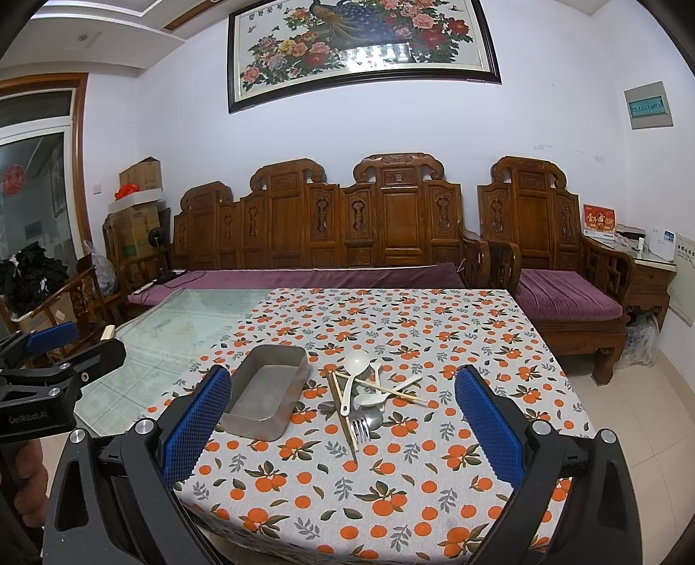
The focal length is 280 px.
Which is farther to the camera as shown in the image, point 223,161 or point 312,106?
point 223,161

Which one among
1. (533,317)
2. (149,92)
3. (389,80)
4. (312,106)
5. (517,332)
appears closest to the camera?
(517,332)

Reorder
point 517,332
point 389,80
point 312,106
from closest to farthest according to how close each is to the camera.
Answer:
point 517,332
point 389,80
point 312,106

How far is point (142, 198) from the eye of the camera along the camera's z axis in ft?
5.428

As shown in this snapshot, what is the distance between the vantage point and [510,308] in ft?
2.389

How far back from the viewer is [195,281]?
161.1 cm

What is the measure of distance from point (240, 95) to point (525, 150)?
6.265 feet

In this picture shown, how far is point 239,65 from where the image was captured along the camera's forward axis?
1.443 meters

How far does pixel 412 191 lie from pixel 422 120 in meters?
0.451

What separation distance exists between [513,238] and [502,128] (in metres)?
0.671

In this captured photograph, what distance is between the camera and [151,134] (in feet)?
5.869

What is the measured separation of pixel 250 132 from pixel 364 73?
0.858 metres

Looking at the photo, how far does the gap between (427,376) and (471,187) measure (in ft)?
4.299

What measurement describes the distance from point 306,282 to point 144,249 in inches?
55.34

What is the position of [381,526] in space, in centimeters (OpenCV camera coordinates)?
(4.2, 29.1, 23.3)

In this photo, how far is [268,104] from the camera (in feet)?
5.041

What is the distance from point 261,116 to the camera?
1573mm

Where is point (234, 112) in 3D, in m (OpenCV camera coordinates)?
(-0.795, -1.226, 1.585)

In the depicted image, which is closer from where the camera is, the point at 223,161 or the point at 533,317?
the point at 533,317

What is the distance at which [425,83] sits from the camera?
129.5 centimetres

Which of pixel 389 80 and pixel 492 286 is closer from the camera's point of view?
pixel 492 286

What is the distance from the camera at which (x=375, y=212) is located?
1.551m

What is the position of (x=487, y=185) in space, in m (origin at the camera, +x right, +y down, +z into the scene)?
(0.804, -0.558, 1.371)
